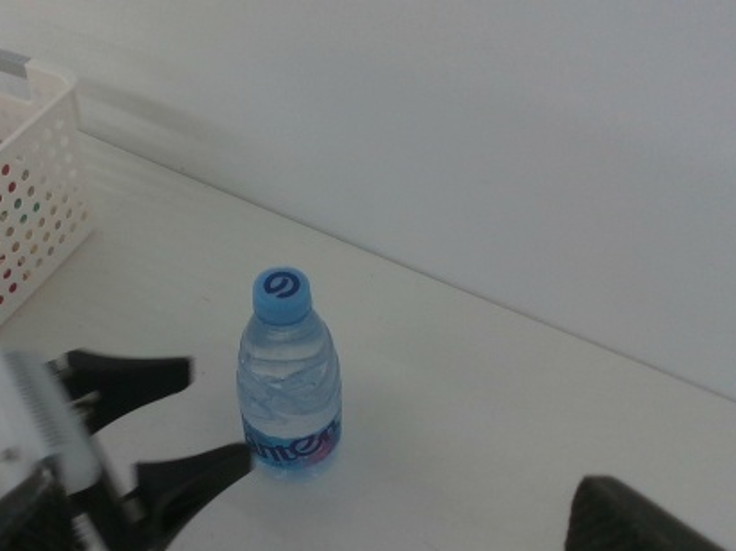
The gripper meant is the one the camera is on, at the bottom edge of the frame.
Query: How far forward of the tool tip is the bottle, along the tool axis? Use cm.
Result: 32.6 centimeters
